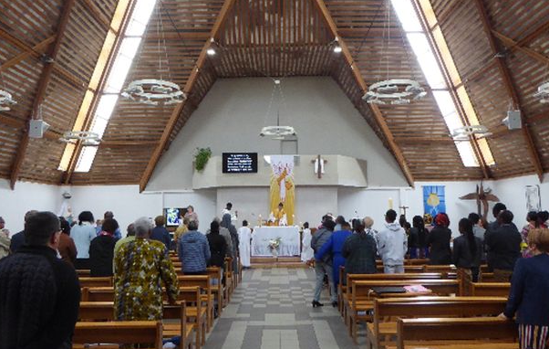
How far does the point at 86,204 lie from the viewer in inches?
713

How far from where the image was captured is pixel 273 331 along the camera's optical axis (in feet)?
20.9

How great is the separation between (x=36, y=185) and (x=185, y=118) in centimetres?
573

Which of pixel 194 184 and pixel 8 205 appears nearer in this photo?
pixel 8 205

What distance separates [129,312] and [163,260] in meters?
0.48

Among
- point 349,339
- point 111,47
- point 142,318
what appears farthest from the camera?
point 111,47

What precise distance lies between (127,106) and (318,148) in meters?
7.30

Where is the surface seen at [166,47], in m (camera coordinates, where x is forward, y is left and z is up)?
(14.26, 3.30, 3.88)

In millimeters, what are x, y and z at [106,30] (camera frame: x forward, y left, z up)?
(13392, 4821, 4115)

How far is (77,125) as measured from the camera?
51.1 feet

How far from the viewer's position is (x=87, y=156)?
1777 centimetres

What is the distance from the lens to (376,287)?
17.6ft

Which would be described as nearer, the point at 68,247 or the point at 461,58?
the point at 68,247

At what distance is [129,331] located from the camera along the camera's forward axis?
3205mm

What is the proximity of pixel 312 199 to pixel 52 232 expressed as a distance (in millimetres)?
15448

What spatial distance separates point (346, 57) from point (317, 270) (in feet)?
28.4

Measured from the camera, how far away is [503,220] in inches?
233

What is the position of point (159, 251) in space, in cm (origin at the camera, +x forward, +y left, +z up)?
(379, 94, -63)

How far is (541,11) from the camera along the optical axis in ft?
34.7

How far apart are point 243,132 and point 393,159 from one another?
5973 mm

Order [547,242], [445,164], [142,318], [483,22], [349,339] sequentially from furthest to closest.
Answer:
[445,164] → [483,22] → [349,339] → [142,318] → [547,242]

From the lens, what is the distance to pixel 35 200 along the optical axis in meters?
16.0

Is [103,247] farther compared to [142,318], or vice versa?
[103,247]
